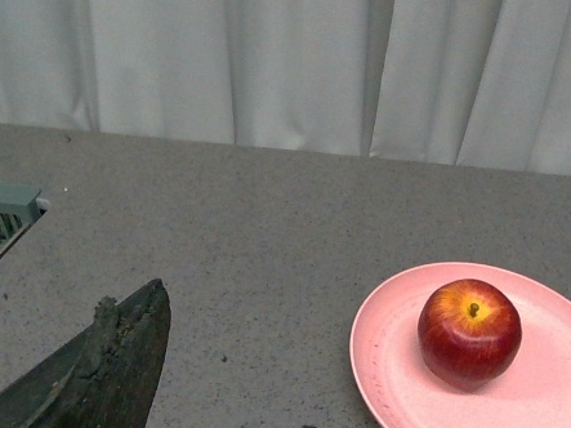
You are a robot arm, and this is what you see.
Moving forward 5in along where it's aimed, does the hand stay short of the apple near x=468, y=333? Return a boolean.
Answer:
True
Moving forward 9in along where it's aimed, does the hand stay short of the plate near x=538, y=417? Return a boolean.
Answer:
False
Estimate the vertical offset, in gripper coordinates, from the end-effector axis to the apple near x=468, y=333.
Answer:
Down: 8.2in
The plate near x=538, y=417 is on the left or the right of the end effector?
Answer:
Right
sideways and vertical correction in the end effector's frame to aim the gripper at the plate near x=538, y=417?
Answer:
Right: 6.0in / down: 10.9in
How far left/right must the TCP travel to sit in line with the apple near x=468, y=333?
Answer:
Right: 3.6in
